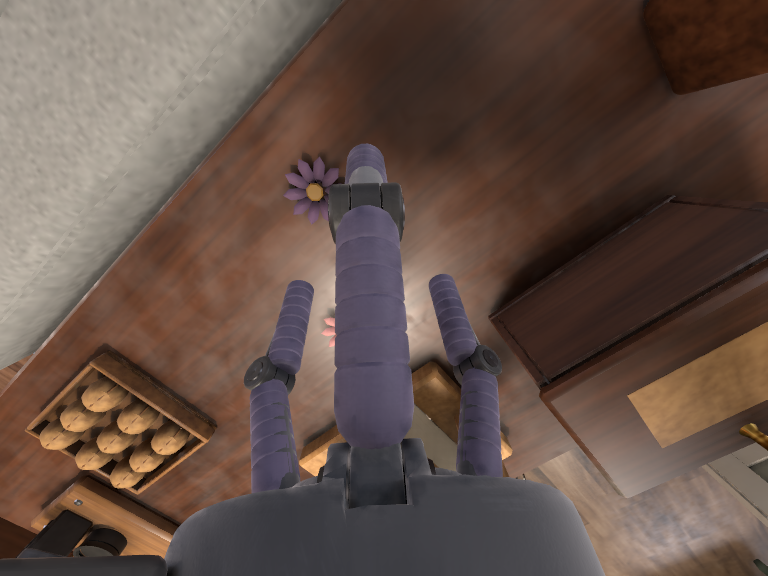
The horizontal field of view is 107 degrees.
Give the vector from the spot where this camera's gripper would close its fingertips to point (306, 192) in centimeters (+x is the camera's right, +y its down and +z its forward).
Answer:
(-5.7, -6.6, 10.0)

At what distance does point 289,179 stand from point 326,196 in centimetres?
3.1

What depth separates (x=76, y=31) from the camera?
0.208 m

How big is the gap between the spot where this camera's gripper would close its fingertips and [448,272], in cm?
15.0

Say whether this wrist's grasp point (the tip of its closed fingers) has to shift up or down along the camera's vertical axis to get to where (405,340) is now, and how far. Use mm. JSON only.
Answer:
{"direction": "down", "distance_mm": 21}

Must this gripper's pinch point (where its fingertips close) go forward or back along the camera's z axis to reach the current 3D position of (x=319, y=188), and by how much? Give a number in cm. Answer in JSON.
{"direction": "forward", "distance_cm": 9.2}

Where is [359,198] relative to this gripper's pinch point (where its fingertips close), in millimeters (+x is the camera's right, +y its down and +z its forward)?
(1, -8, -72)

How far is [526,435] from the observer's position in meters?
0.344

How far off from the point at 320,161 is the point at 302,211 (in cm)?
4.2

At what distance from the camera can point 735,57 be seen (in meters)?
0.168

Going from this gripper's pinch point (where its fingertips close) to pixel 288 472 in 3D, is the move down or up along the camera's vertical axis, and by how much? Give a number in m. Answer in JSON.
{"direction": "down", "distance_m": 0.066}

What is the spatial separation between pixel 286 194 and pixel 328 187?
0.034 m

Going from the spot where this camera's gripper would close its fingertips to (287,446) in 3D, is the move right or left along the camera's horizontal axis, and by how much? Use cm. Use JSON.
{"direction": "left", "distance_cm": 2.5}

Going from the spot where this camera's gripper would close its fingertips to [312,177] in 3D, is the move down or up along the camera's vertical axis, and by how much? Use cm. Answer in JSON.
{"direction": "up", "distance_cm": 7.7}

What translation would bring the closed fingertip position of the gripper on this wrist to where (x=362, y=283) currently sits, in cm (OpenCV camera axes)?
(0.2, 1.0, -8.1)

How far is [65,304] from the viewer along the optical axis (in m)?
0.357

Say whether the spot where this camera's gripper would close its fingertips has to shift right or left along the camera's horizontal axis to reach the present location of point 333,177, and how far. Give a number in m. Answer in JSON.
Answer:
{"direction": "left", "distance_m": 0.033}

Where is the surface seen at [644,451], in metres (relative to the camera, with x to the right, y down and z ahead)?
(0.180, 0.113, 0.197)

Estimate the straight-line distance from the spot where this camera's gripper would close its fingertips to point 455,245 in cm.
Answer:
14.6

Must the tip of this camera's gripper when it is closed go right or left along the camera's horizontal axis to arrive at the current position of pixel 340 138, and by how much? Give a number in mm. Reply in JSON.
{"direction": "left", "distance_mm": 28}
